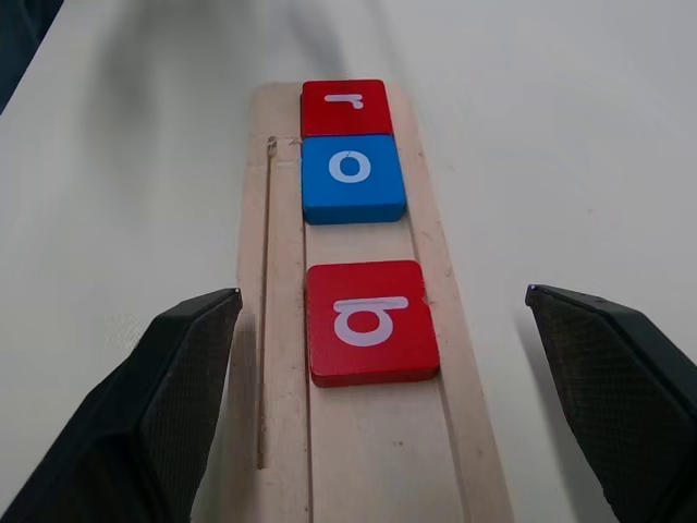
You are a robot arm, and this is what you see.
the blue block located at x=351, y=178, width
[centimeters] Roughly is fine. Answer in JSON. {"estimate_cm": 3}
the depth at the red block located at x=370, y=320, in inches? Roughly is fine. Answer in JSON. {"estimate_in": 4}
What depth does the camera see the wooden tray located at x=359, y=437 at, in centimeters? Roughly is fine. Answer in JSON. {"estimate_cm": 10}
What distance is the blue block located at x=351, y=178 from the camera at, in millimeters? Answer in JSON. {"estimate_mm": 137}
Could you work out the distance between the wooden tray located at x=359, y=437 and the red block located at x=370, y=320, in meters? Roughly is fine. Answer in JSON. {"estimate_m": 0.03}
